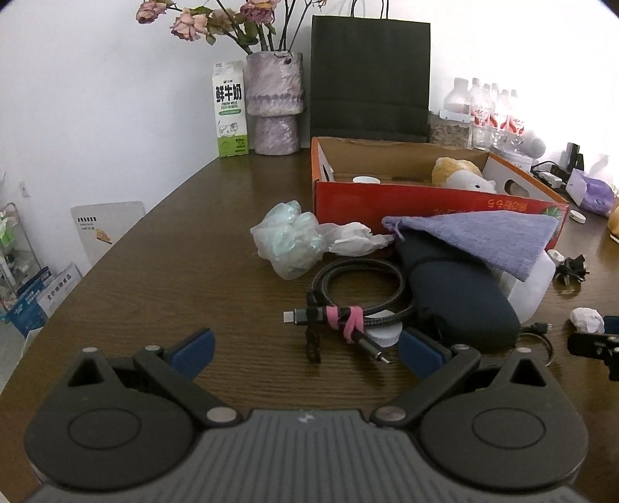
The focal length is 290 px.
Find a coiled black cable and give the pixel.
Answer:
[356,294]

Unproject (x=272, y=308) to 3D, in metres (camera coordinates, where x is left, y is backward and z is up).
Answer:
(0.028, -0.229, -0.039)

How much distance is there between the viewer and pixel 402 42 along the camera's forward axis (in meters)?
0.448

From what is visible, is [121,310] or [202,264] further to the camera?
[202,264]

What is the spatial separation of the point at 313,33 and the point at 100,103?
0.714 metres

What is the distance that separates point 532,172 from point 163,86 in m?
1.054

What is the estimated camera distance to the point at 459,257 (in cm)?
19.3

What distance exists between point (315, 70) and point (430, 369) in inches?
23.60

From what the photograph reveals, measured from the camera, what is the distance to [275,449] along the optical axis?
48mm

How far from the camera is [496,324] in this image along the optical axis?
0.141 meters

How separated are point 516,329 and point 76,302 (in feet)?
1.245

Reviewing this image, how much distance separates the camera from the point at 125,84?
0.626 metres

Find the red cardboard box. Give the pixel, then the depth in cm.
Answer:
[387, 201], 26.0 cm

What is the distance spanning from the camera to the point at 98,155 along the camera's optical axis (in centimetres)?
76.1

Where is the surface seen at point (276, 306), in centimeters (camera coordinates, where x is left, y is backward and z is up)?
(2.5, -23.1, -3.8)

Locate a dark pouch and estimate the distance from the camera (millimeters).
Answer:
(460,302), 157 millimeters

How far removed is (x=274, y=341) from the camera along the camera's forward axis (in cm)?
20.1

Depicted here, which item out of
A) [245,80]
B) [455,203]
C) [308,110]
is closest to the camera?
[455,203]

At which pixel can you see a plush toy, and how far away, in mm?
(460,176), 365 mm

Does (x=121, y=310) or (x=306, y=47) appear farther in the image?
(x=306, y=47)

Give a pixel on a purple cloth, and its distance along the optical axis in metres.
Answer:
(484, 236), 0.184 metres

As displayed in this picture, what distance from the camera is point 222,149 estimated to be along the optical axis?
2.072 ft

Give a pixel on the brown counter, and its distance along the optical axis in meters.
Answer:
(174, 271), 0.272 meters
